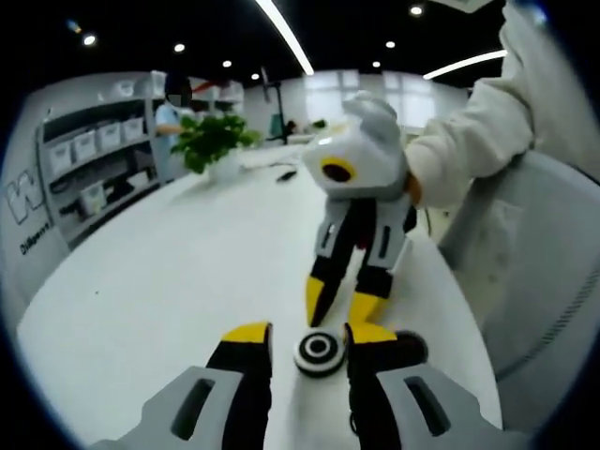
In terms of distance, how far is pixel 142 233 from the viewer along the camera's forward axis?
1.363ft

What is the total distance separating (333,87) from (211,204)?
523.5 centimetres

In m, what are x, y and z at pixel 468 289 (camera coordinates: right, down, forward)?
(0.217, 0.079, 0.190)

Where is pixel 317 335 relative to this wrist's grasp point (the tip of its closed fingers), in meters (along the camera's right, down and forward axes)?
(0.007, 0.028, 0.032)

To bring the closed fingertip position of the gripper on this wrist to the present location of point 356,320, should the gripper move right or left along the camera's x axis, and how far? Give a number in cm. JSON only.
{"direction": "right", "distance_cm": 3.7}

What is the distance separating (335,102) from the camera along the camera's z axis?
433.8cm

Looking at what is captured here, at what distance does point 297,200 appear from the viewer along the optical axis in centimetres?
46.8

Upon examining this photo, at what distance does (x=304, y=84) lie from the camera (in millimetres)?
4255

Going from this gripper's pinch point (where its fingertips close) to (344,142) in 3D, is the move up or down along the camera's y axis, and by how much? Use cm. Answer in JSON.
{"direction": "up", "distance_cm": 11.8}

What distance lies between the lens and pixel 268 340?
3.50 inches

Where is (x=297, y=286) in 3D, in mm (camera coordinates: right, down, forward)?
(-8, 66, 226)

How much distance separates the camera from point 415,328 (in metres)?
0.153

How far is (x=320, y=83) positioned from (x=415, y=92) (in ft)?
8.505

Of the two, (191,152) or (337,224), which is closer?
(337,224)

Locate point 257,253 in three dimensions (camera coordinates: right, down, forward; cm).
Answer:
(-7.1, 3.6, 29.3)

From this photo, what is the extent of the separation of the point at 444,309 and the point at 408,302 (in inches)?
1.76

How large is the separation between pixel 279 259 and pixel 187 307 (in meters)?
0.144

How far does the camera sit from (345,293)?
8.18 inches

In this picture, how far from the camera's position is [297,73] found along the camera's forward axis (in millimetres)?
4111

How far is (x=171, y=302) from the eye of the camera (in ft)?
0.684

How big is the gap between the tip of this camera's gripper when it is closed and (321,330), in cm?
4.6

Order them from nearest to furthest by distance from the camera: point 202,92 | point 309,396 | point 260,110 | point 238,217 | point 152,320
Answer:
1. point 309,396
2. point 152,320
3. point 238,217
4. point 202,92
5. point 260,110

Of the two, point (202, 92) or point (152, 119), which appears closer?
point (152, 119)

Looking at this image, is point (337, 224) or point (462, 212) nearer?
point (337, 224)

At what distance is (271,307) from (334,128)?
18.2 cm

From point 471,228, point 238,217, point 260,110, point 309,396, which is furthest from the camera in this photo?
point 260,110

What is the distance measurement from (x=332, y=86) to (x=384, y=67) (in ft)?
5.224
